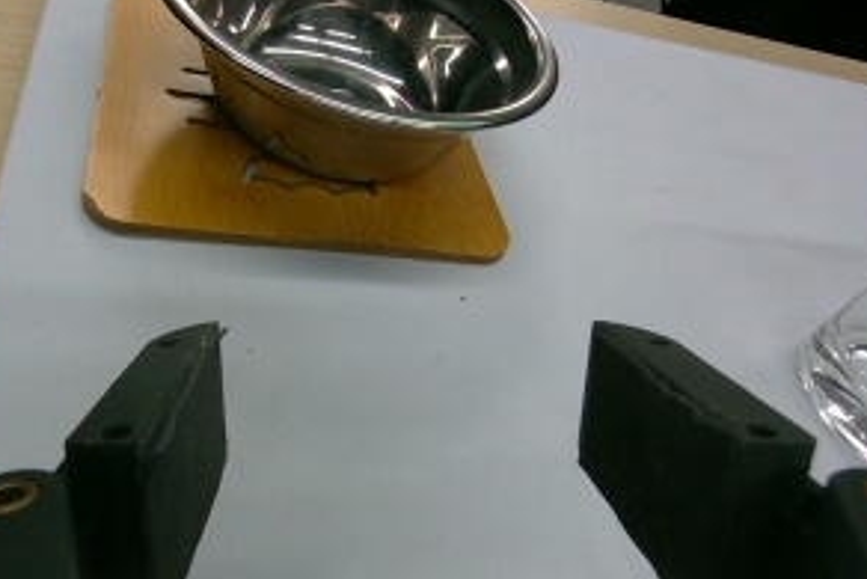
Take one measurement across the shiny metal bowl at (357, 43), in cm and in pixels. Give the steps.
Physical span ≈ 11.2 cm
Edge pixels: (209, 75), (556, 75)
Span in pixels = 556 - 209 = 347 px
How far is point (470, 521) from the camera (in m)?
0.160
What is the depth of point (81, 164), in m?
0.198
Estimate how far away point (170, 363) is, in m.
0.087
